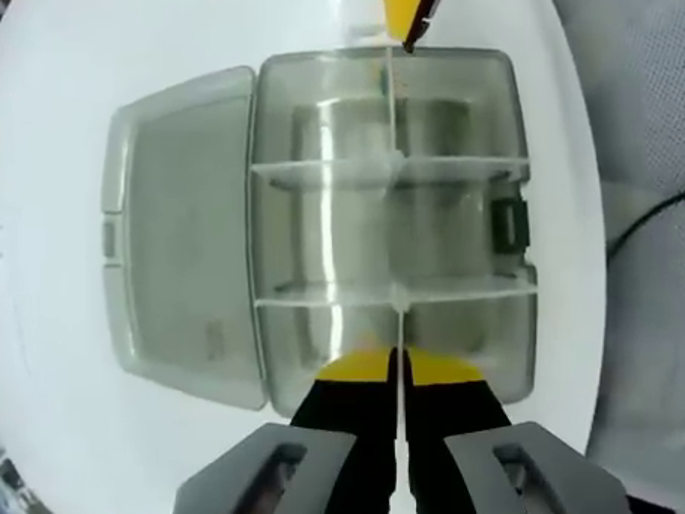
distance camera the surface at <503, 387>
A) 246 millimeters B) 128 millimeters C) 901 millimeters D) 470 millimeters
-> B)
As seen in the photo, which lies farther from the camera: the surface at <544, 299> or the surface at <259, 212>?
A) the surface at <544, 299> B) the surface at <259, 212>
-> A)
Estimate the distance from the camera to the surface at <215, 59>.
A) 42 millimeters B) 171 millimeters C) 344 millimeters D) 85 millimeters
-> B)
Which sits in front relative to the camera, the surface at <464, 170> or the surface at <275, 197>?
A) the surface at <275, 197> B) the surface at <464, 170>
-> B)
